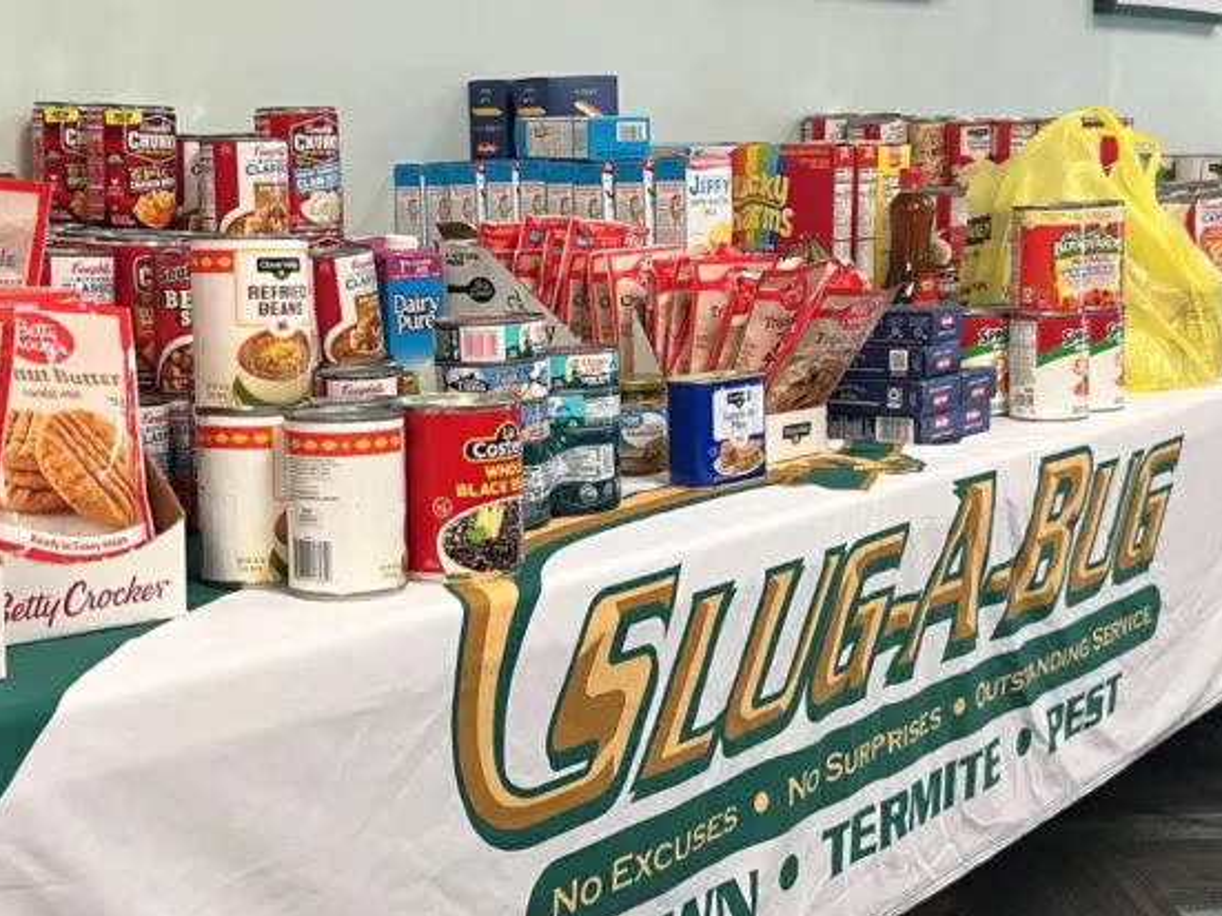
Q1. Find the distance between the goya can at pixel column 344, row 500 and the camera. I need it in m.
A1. 1.73 m

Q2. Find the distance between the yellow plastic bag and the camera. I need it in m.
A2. 2.78 m

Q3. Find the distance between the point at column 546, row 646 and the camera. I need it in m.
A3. 1.82 m

